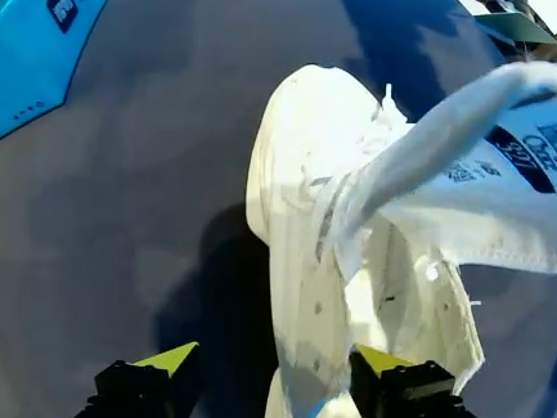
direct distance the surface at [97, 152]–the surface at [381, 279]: 24.4 cm
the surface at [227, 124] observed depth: 20.7 cm
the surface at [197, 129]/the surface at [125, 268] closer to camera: The surface at [125, 268]
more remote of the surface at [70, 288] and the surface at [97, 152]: The surface at [97, 152]
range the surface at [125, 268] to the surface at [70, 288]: 5.8 cm
